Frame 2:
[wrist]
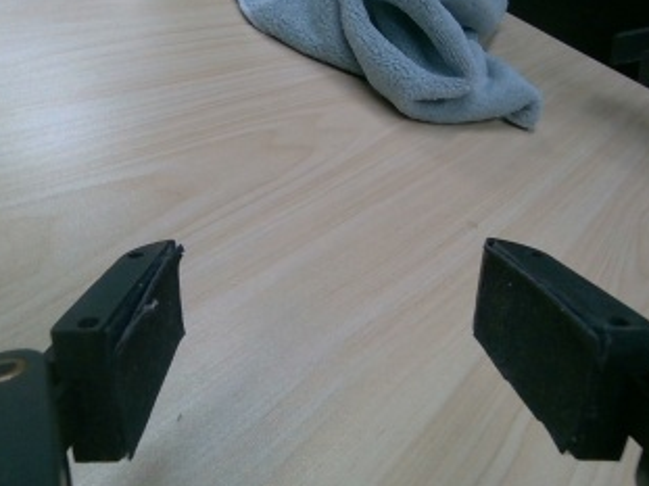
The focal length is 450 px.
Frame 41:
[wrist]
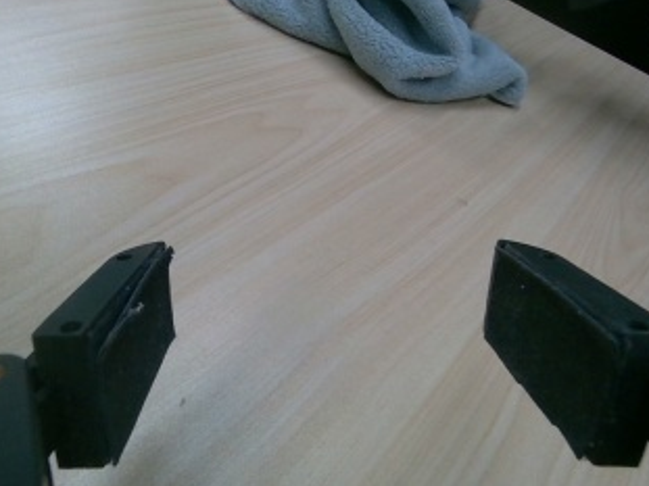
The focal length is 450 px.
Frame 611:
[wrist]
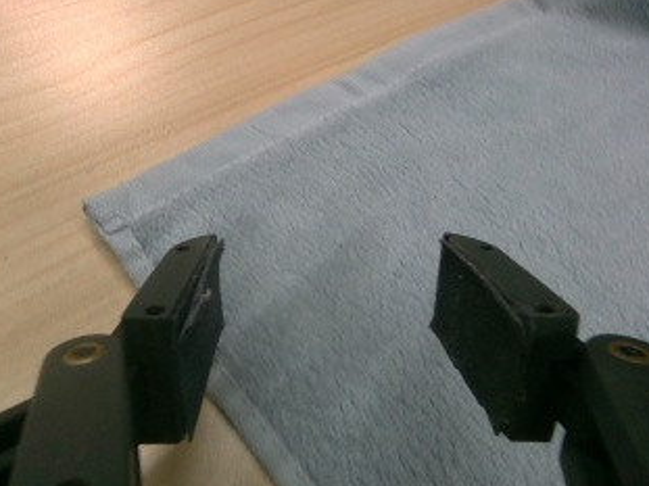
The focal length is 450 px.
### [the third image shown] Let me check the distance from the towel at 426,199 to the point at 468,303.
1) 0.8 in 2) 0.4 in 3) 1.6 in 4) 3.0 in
4

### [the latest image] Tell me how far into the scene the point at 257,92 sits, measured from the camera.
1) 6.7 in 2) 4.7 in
1

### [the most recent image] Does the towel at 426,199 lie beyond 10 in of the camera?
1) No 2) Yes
1

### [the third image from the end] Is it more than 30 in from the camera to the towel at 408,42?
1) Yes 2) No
2

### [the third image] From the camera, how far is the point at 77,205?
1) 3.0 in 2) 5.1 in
2

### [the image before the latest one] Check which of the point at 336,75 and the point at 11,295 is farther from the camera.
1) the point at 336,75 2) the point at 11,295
1

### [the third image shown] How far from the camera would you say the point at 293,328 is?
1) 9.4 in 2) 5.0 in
2

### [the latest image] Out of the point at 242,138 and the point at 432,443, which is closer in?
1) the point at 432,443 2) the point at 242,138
1

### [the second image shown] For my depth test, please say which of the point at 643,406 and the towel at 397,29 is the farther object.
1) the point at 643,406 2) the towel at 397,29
2

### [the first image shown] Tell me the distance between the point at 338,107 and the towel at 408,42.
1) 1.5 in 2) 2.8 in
2

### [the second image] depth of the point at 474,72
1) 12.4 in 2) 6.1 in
1

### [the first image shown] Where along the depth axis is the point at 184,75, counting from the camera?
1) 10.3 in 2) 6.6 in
1

